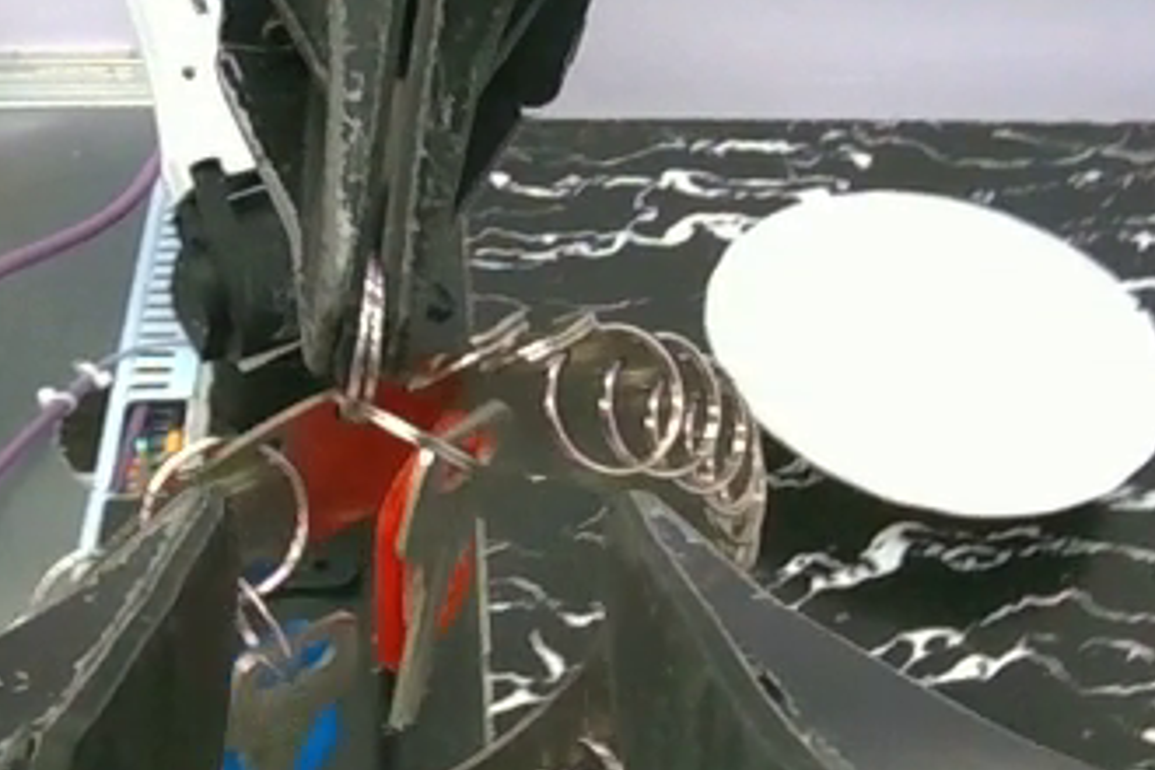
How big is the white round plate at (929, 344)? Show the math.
True span ≈ 20.4 cm
Edge pixels: (725, 257), (1152, 451)
Span in pixels = √((1152 − 725)² + (451 − 257)²) = 469 px
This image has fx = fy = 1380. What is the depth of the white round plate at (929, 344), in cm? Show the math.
Distance = focal length × true span ÷ span in pixels = 1380 × 20.4 ÷ 469 = 60.0 cm
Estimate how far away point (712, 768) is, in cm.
9.3
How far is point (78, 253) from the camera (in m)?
0.72
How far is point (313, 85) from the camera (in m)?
0.20
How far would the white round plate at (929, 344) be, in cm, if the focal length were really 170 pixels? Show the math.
Distance = focal length × true span ÷ span in pixels = 170 × 20.4 ÷ 469 = 7.4 cm
